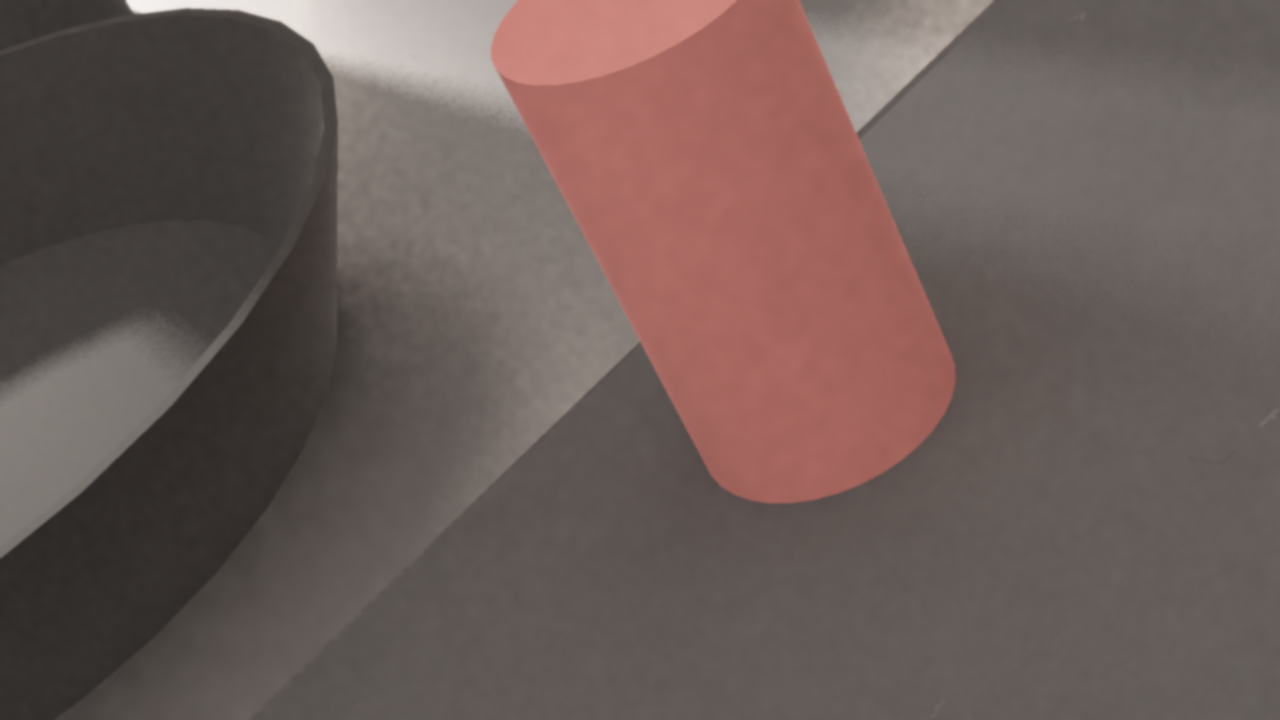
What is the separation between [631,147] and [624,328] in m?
0.10

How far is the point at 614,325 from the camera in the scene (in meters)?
0.41

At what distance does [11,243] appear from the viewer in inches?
21.24

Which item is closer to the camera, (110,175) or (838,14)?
(838,14)

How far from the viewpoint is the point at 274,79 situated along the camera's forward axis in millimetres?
476

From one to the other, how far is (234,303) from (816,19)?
0.459ft

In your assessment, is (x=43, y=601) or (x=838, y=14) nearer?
(x=43, y=601)

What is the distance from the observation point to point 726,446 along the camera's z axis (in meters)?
0.35

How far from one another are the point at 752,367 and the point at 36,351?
22.2cm

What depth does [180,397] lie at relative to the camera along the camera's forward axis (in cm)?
36.6

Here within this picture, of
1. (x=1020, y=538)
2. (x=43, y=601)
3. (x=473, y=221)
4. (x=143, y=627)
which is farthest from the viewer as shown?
(x=473, y=221)

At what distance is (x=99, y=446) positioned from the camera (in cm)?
45.0

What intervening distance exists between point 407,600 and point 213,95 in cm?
17.1

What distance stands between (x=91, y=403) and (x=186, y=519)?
0.296 feet

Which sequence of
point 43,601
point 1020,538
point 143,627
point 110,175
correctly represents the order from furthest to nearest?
1. point 110,175
2. point 143,627
3. point 43,601
4. point 1020,538

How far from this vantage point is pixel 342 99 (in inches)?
21.40

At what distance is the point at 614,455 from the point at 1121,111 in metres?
0.11

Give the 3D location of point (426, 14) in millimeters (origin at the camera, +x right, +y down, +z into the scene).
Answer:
(-55, -89, 563)

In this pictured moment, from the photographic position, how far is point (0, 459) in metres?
0.46

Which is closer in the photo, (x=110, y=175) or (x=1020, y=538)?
(x=1020, y=538)

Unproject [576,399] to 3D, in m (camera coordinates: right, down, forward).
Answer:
(-0.012, 0.007, 0.399)

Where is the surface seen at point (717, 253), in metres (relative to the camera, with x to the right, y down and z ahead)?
(0.011, -0.016, 0.323)

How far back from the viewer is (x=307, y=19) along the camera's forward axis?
593 mm
